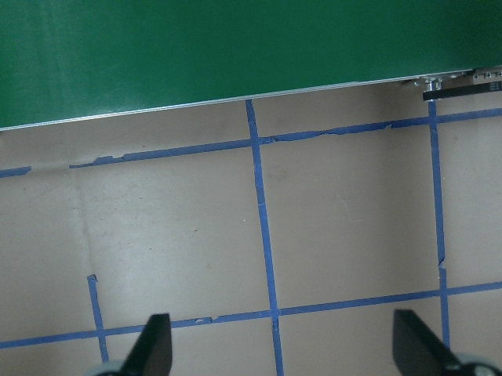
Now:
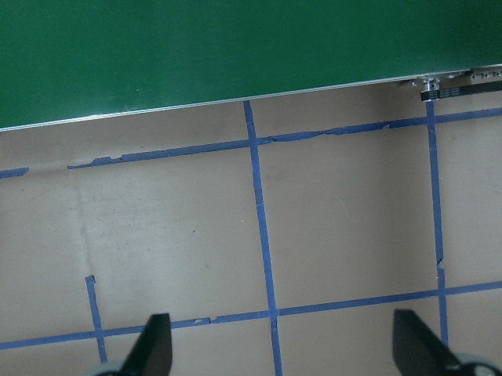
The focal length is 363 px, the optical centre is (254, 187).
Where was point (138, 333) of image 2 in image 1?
[139, 332]
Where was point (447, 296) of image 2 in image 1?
[449, 296]
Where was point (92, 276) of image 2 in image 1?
[93, 276]
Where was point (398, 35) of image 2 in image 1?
[400, 35]
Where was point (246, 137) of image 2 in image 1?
[248, 137]
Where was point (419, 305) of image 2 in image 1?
[420, 305]
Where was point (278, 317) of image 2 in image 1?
[280, 317]
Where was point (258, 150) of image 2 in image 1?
[260, 149]
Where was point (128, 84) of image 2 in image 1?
[130, 83]
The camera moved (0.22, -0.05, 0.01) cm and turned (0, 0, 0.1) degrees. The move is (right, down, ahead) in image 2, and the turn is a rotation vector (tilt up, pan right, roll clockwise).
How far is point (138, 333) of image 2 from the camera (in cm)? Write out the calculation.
Same point in image 1: (139, 332)
Lens distortion: small
With the camera's turn undone = (139, 332) rotated by (0, 0, -0.1) degrees = (139, 332)
Shift in x = 139 − 138 = 1 px, too small to triangulate
Estimated depth ≈ 51.5 cm
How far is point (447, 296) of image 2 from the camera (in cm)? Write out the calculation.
Same point in image 1: (449, 296)
Lens distortion: small
With the camera's turn undone = (449, 296) rotated by (0, 0, -0.1) degrees = (449, 296)
Shift in x = 449 − 447 = 2 px, too small to triangulate
Estimated depth ≈ 51.6 cm
